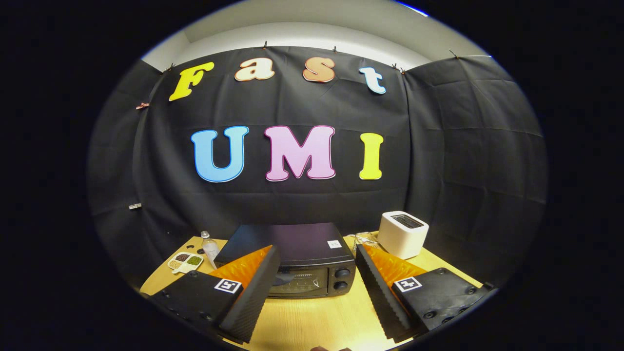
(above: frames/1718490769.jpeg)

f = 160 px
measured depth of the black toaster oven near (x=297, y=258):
310 millimeters
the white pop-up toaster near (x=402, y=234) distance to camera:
462 millimeters
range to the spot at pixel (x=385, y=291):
63 millimeters
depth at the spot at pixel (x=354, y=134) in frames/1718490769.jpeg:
844 millimeters
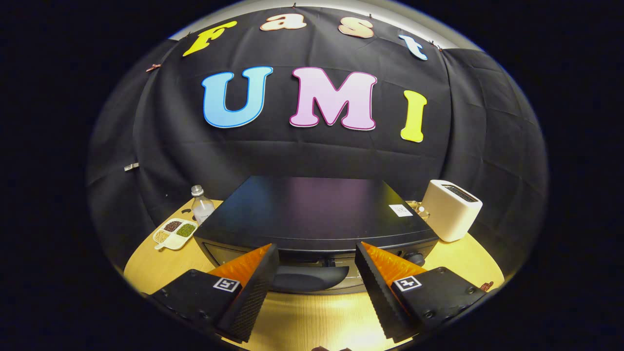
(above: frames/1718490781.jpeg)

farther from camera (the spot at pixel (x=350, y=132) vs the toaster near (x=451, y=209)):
The spot at pixel (x=350, y=132)
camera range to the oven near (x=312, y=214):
211 millimeters
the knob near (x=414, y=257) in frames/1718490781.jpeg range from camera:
158 millimeters
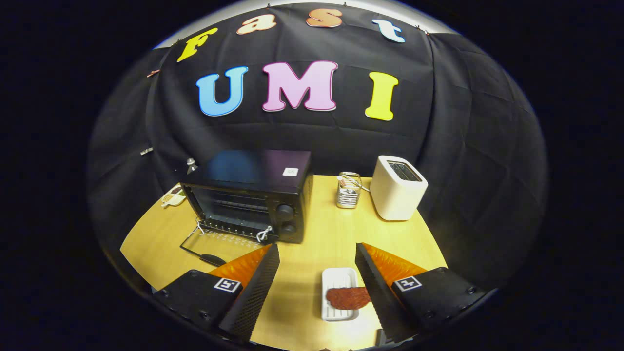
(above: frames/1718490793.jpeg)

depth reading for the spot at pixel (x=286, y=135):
759 millimeters
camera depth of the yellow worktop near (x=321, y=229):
442 millimeters
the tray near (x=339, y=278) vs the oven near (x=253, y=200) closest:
The tray
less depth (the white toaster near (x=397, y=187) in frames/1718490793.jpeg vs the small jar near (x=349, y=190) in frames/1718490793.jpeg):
The white toaster
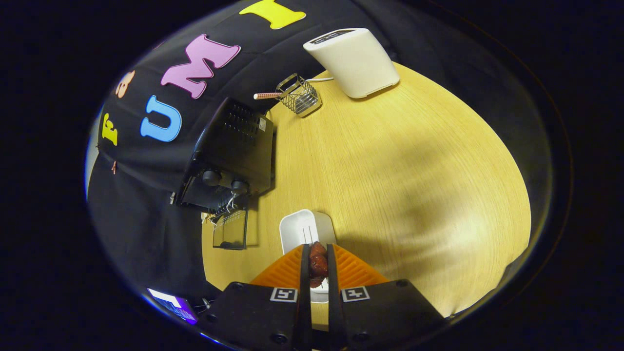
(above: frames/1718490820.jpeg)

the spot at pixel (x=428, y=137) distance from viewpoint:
192 millimeters
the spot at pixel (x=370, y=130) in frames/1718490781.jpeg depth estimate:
626 millimeters
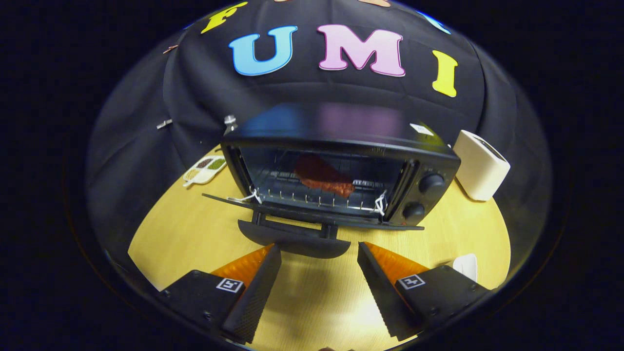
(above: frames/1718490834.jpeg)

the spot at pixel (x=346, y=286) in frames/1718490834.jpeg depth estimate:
188 millimeters
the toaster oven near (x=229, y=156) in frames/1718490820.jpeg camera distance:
279 millimeters
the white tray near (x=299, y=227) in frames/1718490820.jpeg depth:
252 millimeters
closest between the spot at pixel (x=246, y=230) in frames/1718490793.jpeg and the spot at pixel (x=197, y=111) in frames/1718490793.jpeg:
The spot at pixel (x=246, y=230) in frames/1718490793.jpeg
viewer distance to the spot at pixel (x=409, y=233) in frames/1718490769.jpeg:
435 millimeters
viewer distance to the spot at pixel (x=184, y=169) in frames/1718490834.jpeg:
698 millimeters
